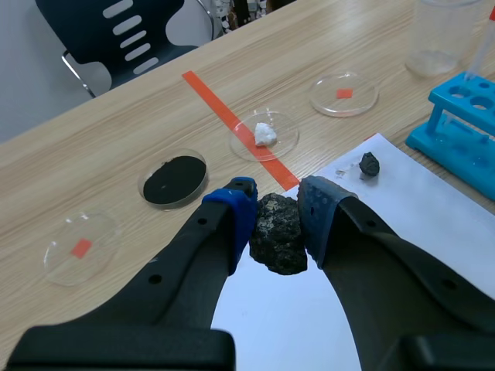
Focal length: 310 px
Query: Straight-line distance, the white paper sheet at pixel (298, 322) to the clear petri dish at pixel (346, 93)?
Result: Approximately 309 mm.
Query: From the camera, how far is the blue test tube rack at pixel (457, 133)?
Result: Roughly 326 mm from the viewpoint.
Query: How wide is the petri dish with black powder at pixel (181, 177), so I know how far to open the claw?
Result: That'd be about 86 mm.
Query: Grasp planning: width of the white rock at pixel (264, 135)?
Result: I'd put it at 26 mm.
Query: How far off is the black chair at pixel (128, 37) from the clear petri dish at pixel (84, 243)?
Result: roughly 971 mm
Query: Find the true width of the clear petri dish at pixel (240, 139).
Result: Somewhere near 89 mm.
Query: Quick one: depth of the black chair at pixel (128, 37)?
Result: The depth is 1072 mm.
